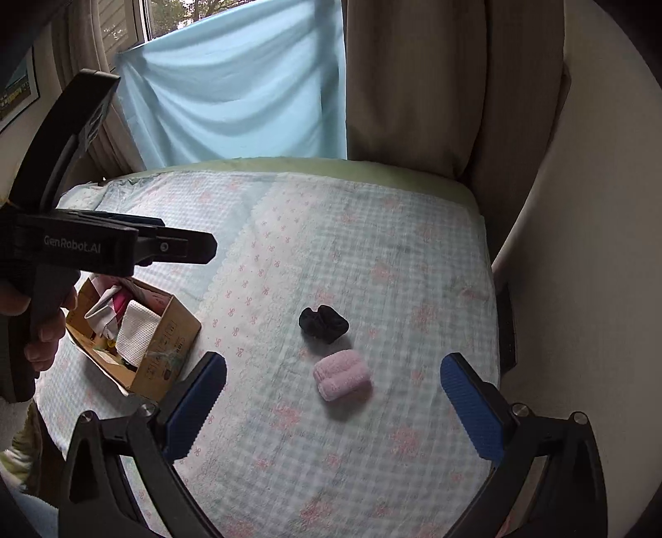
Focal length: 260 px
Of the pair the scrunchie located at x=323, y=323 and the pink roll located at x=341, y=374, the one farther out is the scrunchie.
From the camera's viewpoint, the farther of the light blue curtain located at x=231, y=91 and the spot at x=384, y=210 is the light blue curtain located at x=231, y=91.
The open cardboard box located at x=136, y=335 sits 34.2 centimetres from the camera.
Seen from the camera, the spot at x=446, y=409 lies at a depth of 29.9 centimetres.
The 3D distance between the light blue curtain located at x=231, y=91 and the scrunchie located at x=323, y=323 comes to 99.1 centimetres.
